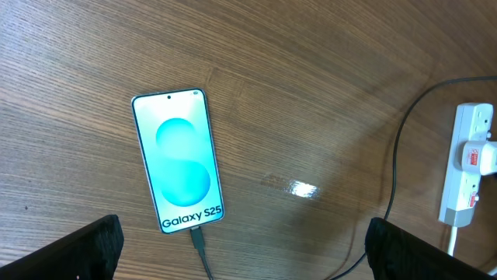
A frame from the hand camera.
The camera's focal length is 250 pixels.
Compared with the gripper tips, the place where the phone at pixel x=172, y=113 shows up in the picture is higher.
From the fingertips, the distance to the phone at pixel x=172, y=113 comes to 18cm.
